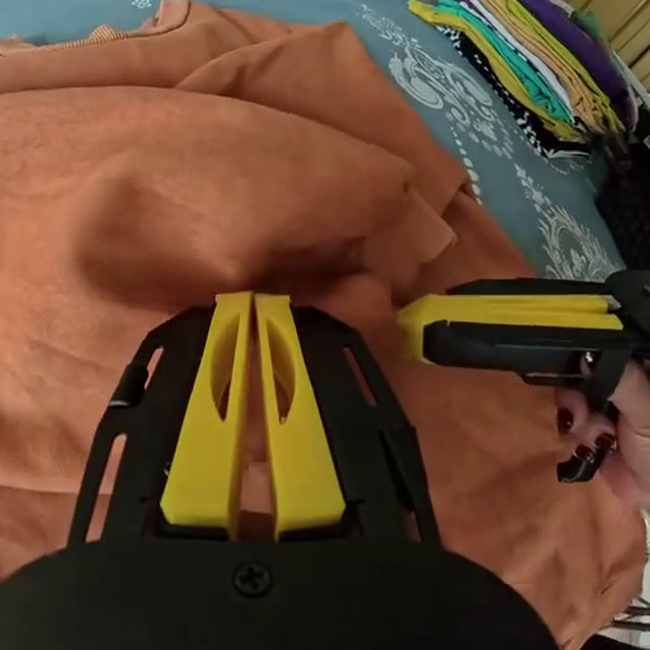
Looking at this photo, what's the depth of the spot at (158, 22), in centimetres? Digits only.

28.8

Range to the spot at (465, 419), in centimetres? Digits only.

32.1

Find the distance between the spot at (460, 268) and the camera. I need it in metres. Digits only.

0.354

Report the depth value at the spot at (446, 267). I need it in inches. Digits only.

13.6

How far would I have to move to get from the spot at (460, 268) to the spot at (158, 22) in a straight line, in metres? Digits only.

0.438

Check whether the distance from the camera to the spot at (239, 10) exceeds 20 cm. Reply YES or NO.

YES

